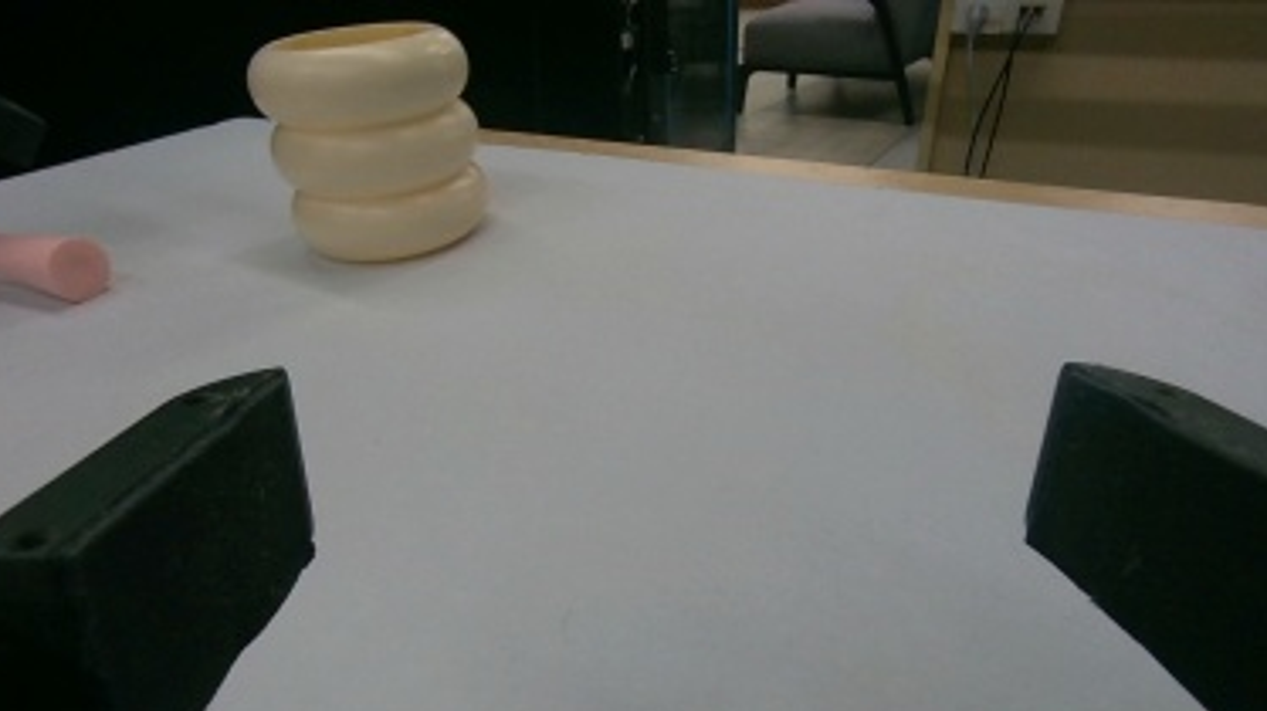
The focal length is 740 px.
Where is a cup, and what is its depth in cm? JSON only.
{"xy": [370, 140], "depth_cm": 33.8}
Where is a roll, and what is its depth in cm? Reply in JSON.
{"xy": [28, 262], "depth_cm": 34.9}
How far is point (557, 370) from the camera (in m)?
0.273
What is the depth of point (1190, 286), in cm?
28.8
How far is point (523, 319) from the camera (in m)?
0.311
